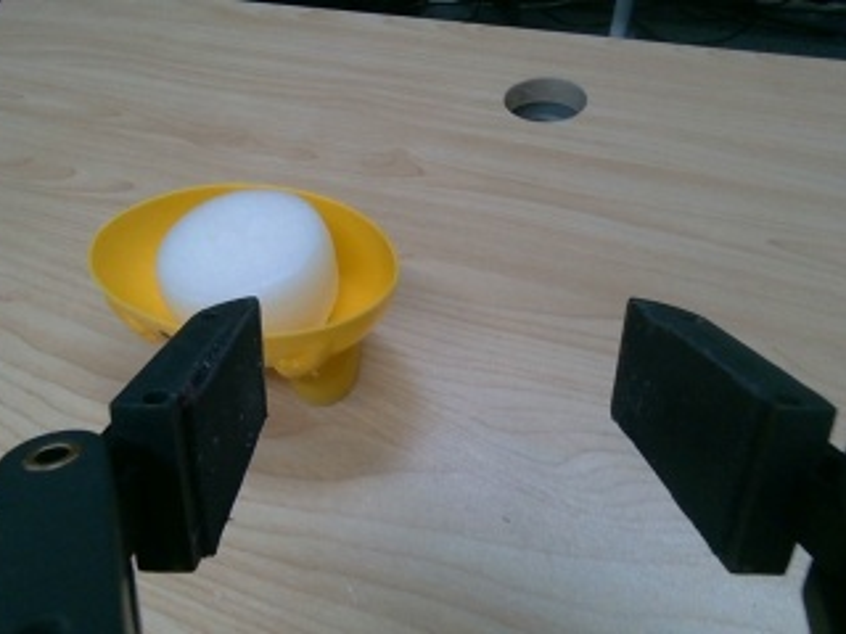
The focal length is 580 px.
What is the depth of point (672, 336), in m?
0.088
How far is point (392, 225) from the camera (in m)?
0.299
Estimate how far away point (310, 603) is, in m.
0.188
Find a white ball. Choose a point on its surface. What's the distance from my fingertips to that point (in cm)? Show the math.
Where the fingertips would meet: at (437, 361), depth ≈ 11.2 cm
White ball: at (247, 246), depth ≈ 20.2 cm
Forward = object depth − fingertip depth = 20.2 − 11.2 = 9.0 cm
Right of the fingertips ≈ -6.0 cm
Down from the fingertips ≈ -3.4 cm
Straight-line distance = √(forward² + right² + down²) = √(9.0² + (-6.0)² + (-3.4)²) = 11.3 cm
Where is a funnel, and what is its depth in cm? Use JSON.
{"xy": [310, 355], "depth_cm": 19.6}
